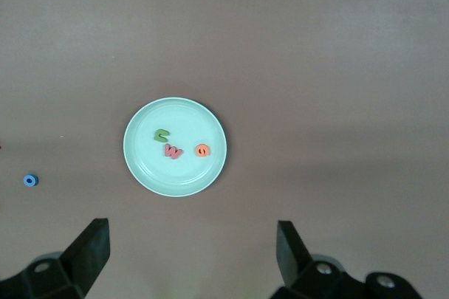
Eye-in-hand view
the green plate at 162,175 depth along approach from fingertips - 40.6 cm
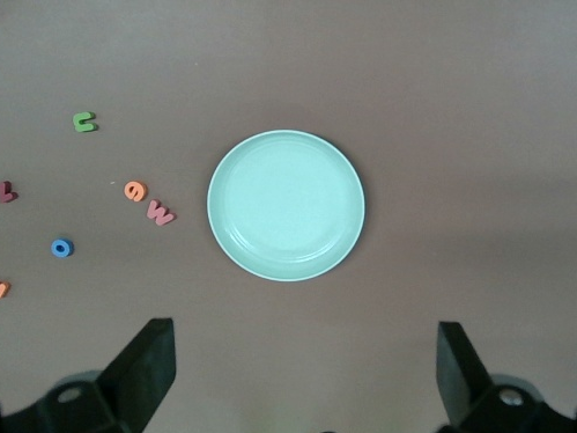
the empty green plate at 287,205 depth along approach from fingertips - 41.9 cm
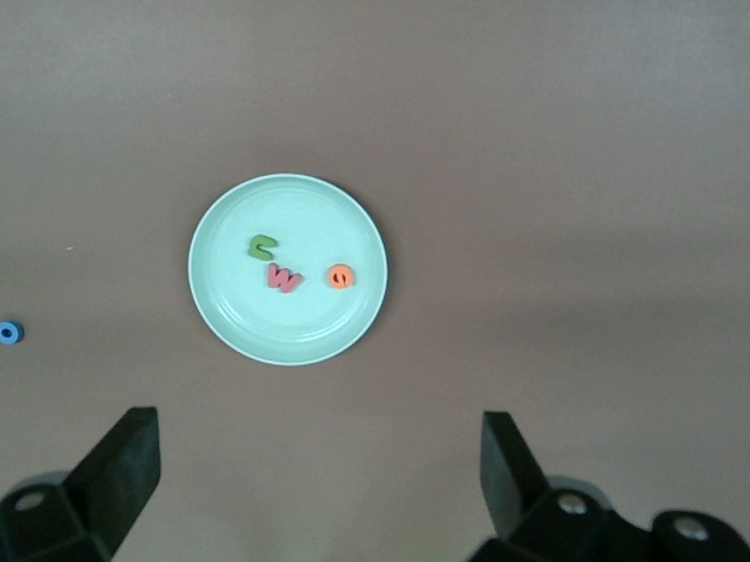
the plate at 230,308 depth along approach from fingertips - 40.3 cm
